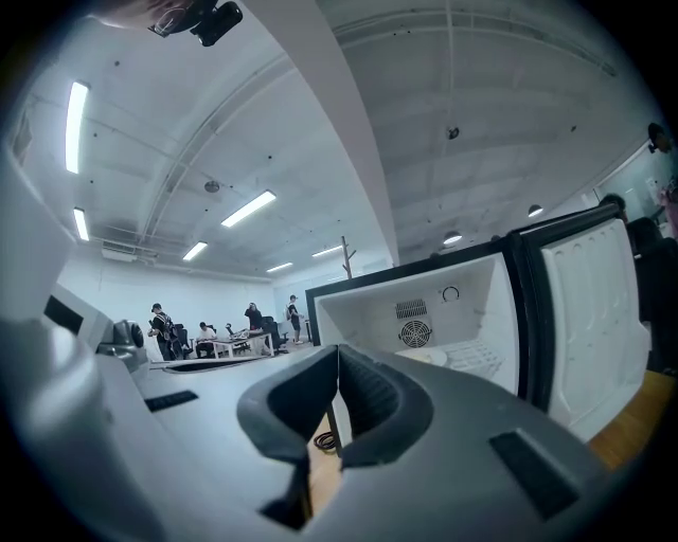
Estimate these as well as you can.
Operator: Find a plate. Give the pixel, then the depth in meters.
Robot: (429,357), 0.3 m
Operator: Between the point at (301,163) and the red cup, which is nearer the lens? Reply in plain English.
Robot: This photo doesn't show any red cup.
